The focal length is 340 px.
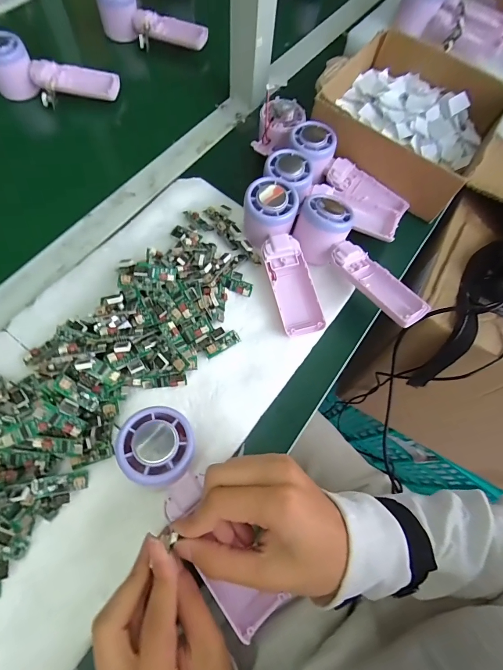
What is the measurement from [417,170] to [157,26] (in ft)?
1.45

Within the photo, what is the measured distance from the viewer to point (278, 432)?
1.066ft

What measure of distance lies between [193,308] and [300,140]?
24.1 cm

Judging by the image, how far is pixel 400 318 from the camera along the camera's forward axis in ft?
1.04

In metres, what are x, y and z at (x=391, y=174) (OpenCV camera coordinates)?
(0.171, -0.196, 0.417)

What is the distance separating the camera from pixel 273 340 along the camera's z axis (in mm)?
351

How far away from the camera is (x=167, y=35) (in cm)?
50.7

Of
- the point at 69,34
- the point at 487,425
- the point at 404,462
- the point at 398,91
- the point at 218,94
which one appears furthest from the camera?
the point at 404,462

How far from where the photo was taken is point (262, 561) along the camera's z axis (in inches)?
8.56

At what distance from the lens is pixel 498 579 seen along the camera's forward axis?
26.3 cm

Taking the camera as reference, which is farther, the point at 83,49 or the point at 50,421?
the point at 83,49

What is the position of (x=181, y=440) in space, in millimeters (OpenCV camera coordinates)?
(-52, 79, 256)

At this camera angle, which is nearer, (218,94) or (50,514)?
(50,514)

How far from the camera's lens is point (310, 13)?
0.63 meters

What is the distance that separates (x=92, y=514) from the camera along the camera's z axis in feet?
0.91

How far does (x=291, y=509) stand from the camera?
0.21 metres

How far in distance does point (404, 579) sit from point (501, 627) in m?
0.07

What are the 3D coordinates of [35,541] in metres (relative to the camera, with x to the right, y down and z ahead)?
(-0.168, 0.161, 0.266)

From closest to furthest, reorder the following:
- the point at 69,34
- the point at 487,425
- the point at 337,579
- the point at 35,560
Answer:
the point at 337,579 < the point at 35,560 < the point at 487,425 < the point at 69,34

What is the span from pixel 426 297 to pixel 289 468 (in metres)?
0.29

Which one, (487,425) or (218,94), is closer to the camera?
(487,425)

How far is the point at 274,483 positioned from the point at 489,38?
675mm

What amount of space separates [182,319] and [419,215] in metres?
0.32
